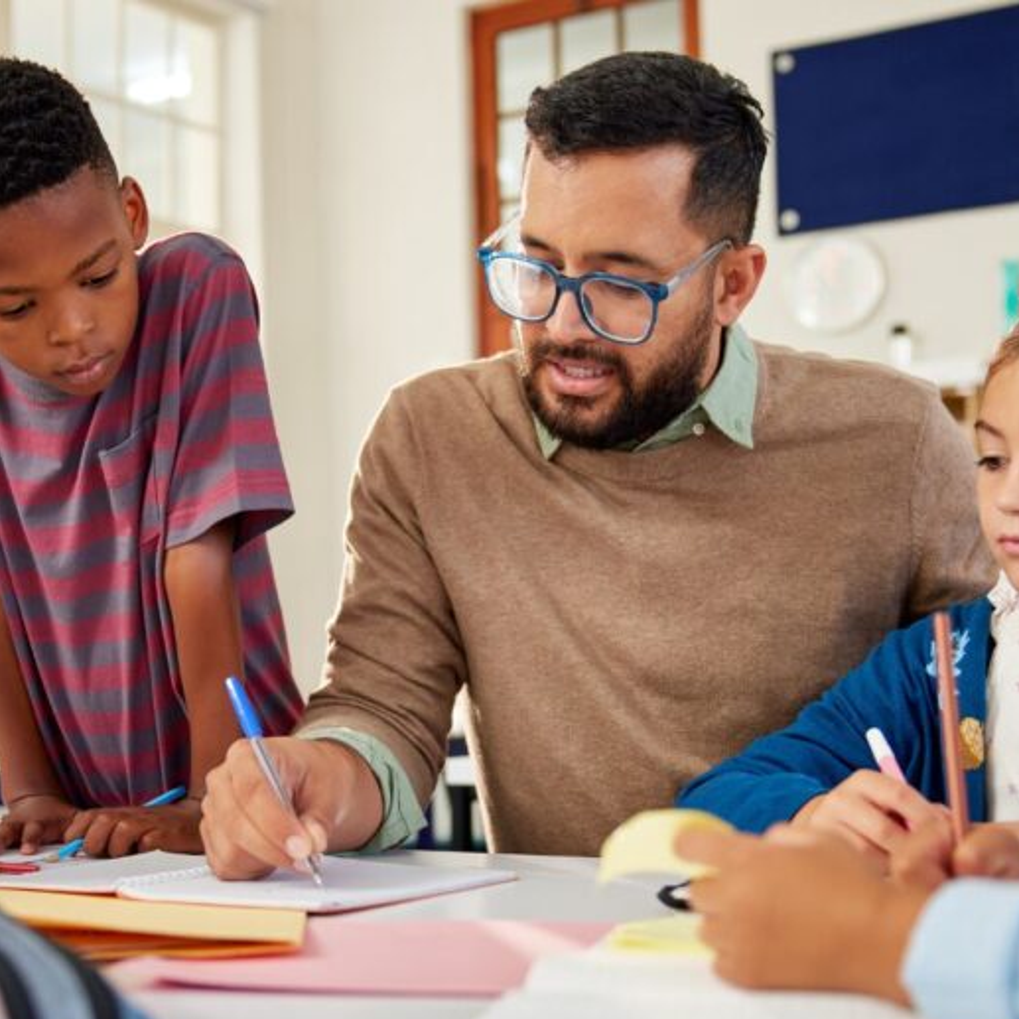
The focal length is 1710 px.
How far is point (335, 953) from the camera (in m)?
0.85
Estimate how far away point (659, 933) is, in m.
0.82
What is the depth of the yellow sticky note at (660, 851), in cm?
72.9
